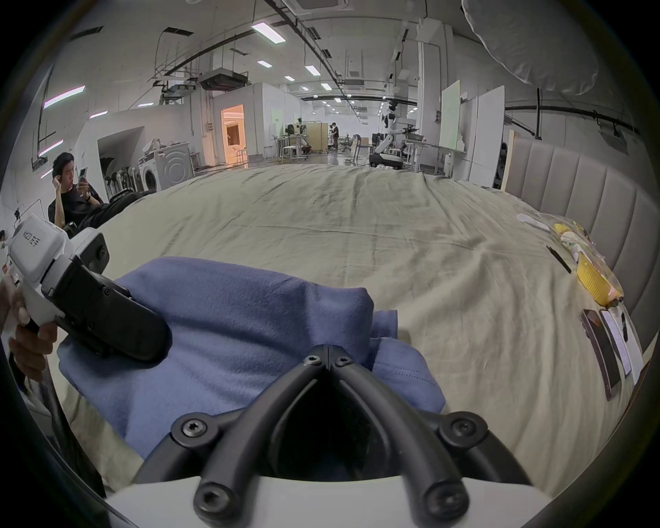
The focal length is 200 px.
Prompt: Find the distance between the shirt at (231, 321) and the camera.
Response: The shirt at (231, 321) sits 4.8 in from the camera.

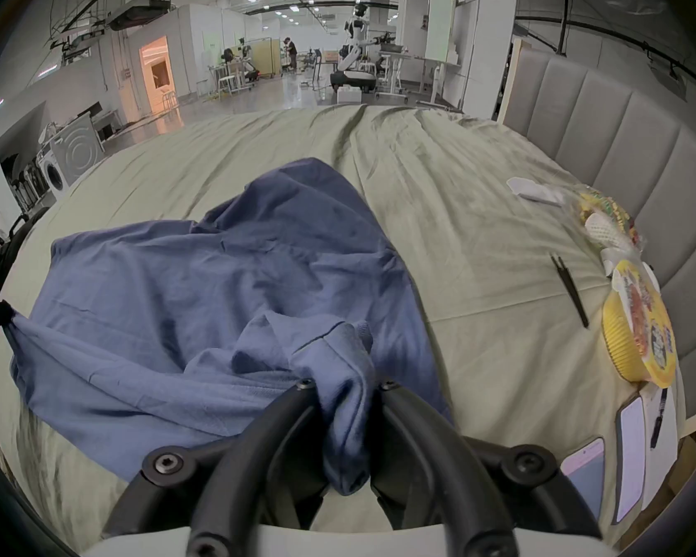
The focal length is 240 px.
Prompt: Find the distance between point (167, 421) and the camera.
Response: Point (167, 421) sits 4.8 in from the camera.

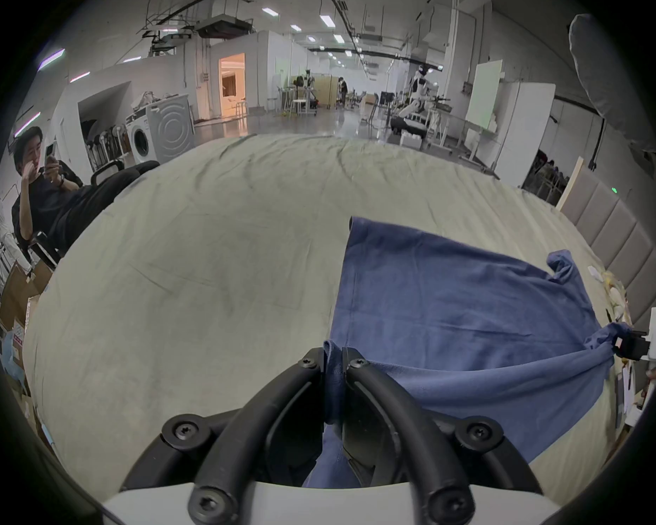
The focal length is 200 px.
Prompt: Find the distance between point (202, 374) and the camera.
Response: Point (202, 374) sits 5.5 in from the camera.

